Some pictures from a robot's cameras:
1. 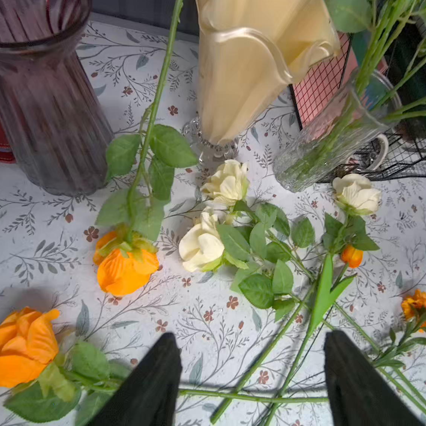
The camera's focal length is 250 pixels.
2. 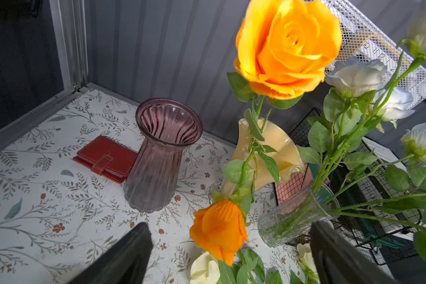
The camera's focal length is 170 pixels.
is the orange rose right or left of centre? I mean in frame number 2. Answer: Right.
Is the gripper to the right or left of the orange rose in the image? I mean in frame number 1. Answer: Right.
